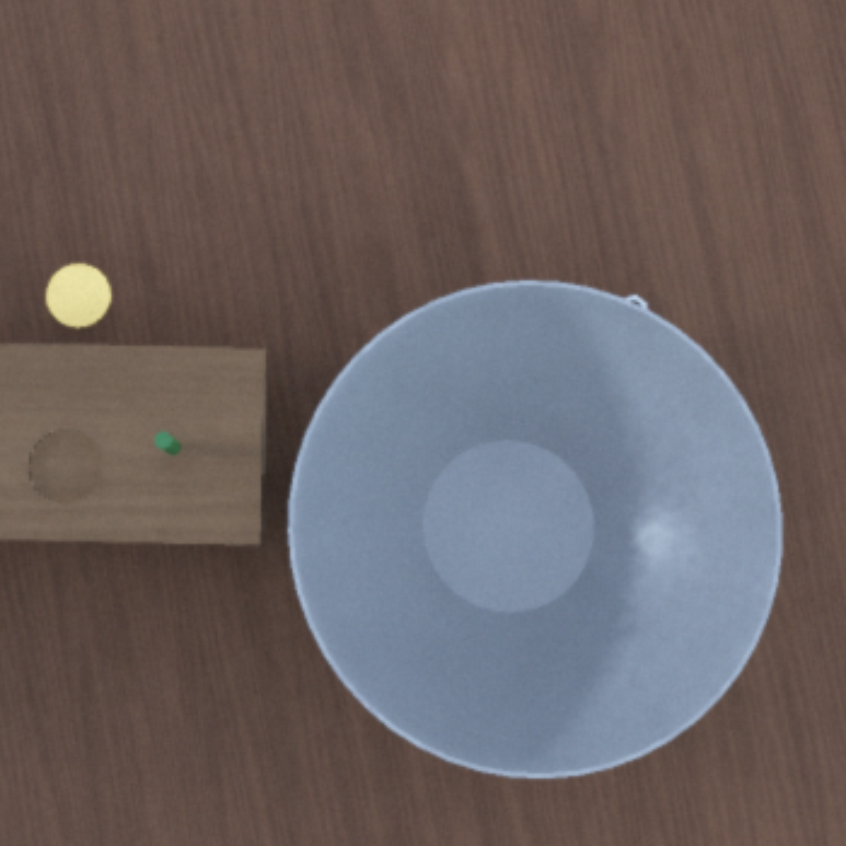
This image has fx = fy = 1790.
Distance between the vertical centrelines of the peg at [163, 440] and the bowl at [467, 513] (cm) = 13
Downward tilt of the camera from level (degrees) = 84
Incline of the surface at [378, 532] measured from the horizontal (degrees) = 42
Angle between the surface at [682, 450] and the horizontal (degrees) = 52
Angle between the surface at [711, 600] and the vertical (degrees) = 31
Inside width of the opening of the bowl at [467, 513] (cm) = 16
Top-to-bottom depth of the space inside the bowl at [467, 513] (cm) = 7
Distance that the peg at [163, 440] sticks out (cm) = 5
